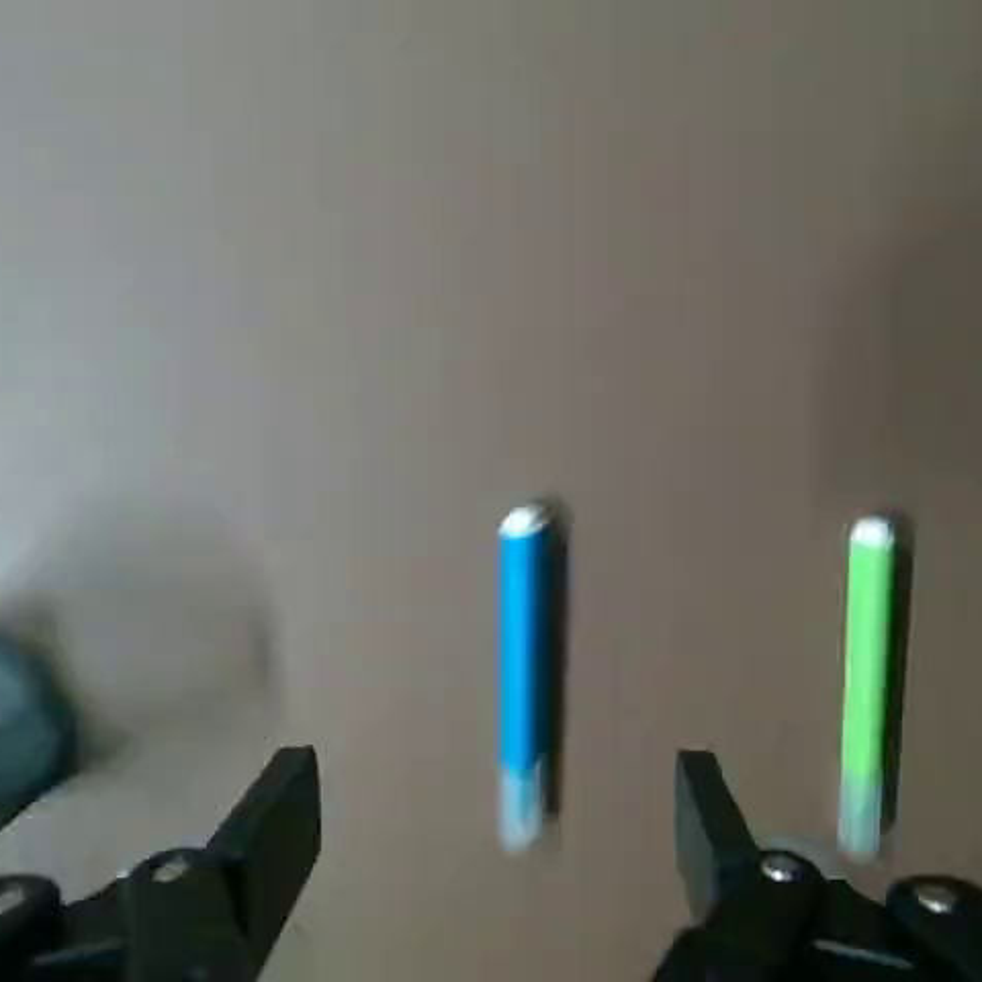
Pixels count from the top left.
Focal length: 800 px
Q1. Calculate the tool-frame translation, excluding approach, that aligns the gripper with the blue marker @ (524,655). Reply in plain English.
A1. In gripper coordinates, pointing the fingers straight at the blue marker @ (524,655) calls for a shift of 1 mm to the right and 22 mm down.

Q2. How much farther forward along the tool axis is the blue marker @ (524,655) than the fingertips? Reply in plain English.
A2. The fingertips would draw even with the blue marker @ (524,655) after a forward move of 138 mm.

